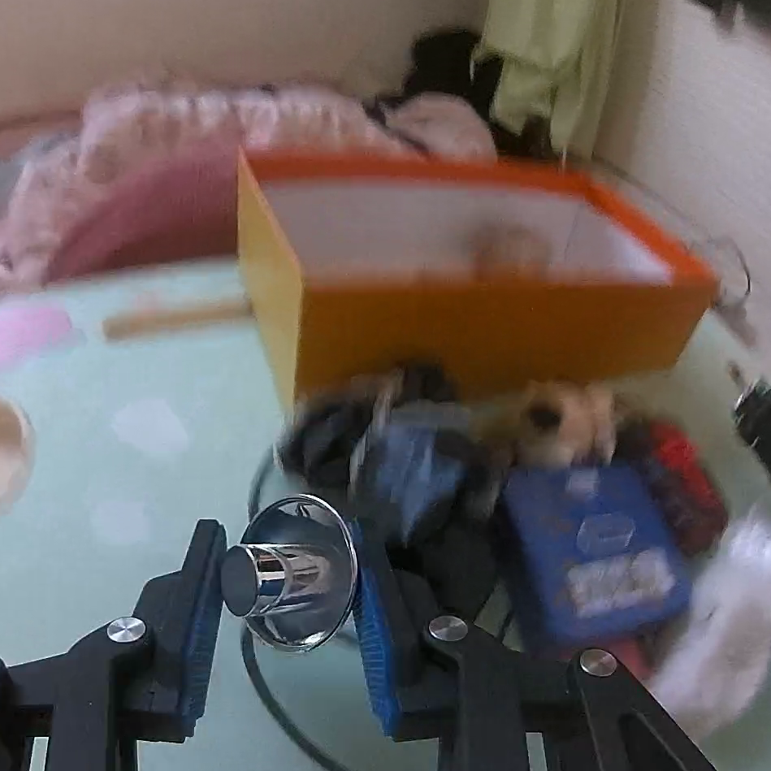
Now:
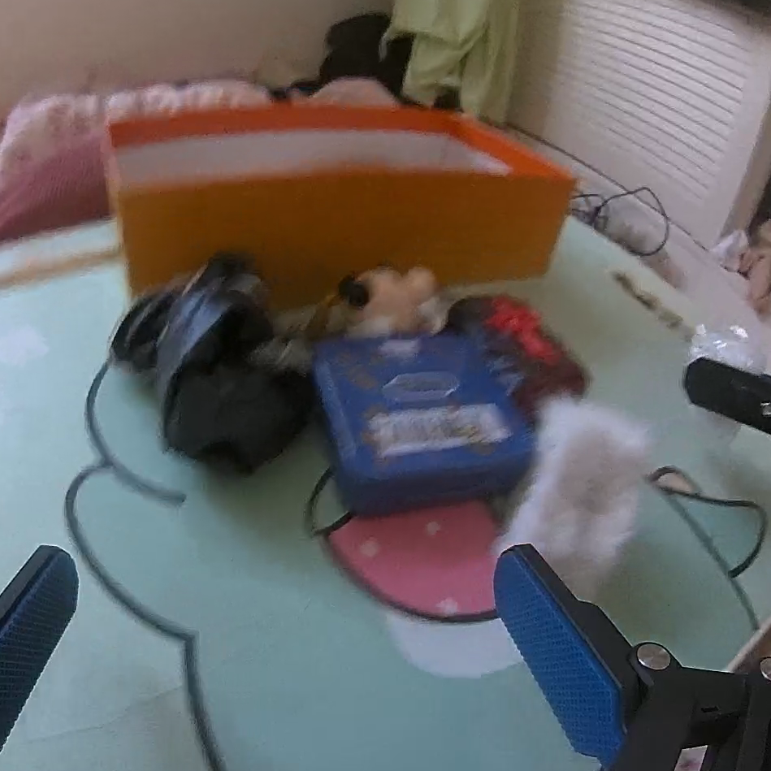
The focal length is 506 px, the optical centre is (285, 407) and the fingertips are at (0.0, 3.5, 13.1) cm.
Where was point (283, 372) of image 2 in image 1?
[491, 520]
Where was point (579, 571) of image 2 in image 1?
[713, 722]
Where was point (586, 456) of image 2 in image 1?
[743, 620]
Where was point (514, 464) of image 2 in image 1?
[673, 612]
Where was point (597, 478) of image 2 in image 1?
[747, 640]
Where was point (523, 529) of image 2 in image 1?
[682, 685]
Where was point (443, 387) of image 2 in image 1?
[623, 532]
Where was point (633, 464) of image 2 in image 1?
out of view
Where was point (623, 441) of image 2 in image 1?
out of view
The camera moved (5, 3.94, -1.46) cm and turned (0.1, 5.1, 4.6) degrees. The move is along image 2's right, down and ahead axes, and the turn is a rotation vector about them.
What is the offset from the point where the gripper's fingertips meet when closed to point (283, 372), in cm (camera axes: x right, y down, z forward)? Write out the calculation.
Match in image 1: (491, 520)
Lens distortion: too large to triangulate
Depth: about 15.6 cm
Right of the camera = (x - centre x) * depth / focal length = (283 - 285) * 15.6 / 506 = -0.1 cm
Down from the camera = (y - centre y) * depth / focal length = (372 - 407) * 15.6 / 506 = -1.1 cm
Offset = (right, down, depth) - fingertips = (-0.1, -1.1, 15.6) - (0.0, 3.5, 13.1) = (-0.1, -4.6, 2.5) cm
Between the fingers? no
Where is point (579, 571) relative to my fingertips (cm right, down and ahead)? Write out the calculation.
Match in image 1: (713, 722)
Lens distortion: too large to triangulate
Depth: about 11.3 cm
Right of the camera: about 7.8 cm
Down from the camera: about 4.4 cm
Offset = (right, down, depth) - fingertips = (7.8, 4.4, 11.3) - (0.0, 3.5, 13.1) = (7.8, 0.9, -1.8) cm
Between the fingers? no
